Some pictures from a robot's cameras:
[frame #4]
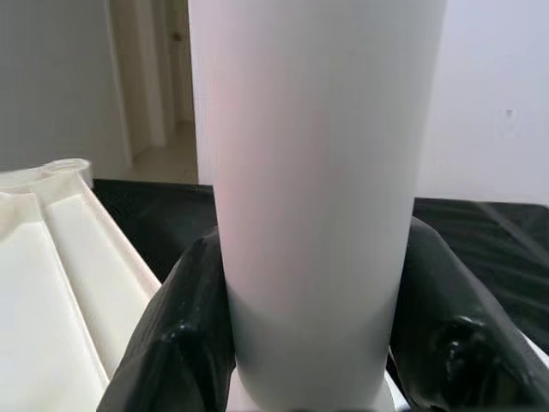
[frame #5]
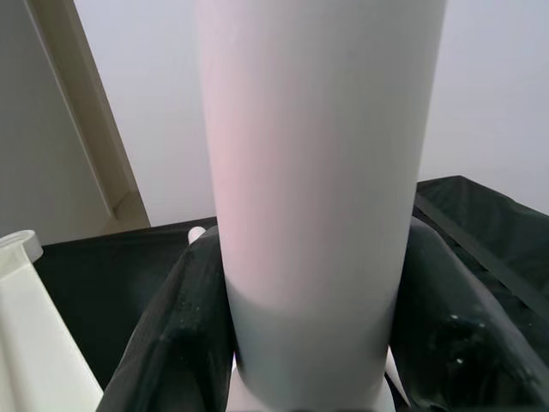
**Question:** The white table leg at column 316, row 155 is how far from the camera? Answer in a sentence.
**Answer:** The depth of the white table leg at column 316, row 155 is 0.052 m.

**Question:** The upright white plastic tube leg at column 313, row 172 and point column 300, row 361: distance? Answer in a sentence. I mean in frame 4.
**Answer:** The estimated distance from point column 300, row 361 to the upright white plastic tube leg at column 313, row 172 is 0.036 m.

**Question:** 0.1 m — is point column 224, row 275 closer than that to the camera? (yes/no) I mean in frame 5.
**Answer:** yes

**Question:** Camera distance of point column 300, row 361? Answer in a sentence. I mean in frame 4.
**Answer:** Looking through the camera, point column 300, row 361 is about 0.064 m away.

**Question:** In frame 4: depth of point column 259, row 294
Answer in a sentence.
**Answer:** Seen from the camera, point column 259, row 294 lies at a depth of 0.061 m.

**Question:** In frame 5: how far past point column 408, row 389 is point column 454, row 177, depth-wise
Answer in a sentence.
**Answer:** Relative to point column 408, row 389, point column 454, row 177 is further back by 0.494 m.

